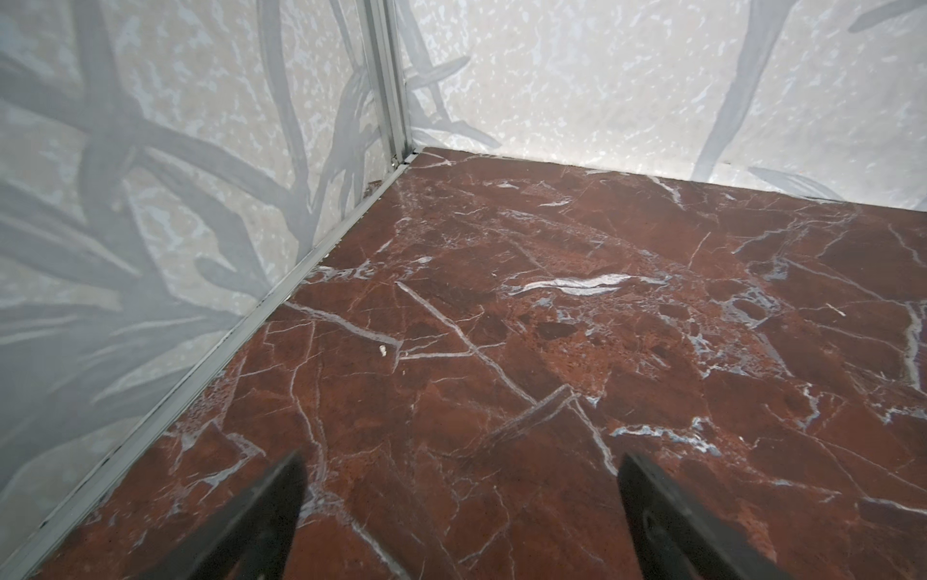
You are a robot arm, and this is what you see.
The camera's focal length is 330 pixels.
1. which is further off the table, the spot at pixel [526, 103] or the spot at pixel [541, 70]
spot at pixel [541, 70]
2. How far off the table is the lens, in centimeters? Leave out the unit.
18.6
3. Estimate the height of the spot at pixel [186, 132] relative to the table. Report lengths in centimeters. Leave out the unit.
9.7
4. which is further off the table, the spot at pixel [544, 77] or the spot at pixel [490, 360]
spot at pixel [544, 77]
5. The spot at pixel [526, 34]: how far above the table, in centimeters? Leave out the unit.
11.0
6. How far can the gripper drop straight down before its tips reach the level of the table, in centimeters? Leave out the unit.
8.3
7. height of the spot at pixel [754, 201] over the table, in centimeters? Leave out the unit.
0.0
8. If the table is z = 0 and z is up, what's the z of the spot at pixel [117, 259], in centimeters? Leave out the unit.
5.2
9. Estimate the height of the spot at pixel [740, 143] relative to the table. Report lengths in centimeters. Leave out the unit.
2.6
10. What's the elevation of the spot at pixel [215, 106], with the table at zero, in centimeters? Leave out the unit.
10.4
